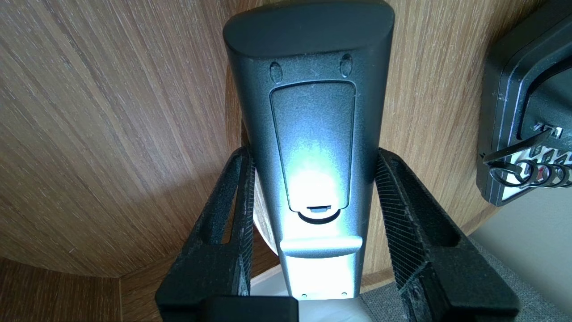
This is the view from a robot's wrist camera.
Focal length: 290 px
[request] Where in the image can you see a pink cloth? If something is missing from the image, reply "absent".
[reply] absent
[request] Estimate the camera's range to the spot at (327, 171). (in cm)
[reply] 10 cm.
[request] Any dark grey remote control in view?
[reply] Yep.
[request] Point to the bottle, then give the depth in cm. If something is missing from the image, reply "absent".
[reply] absent
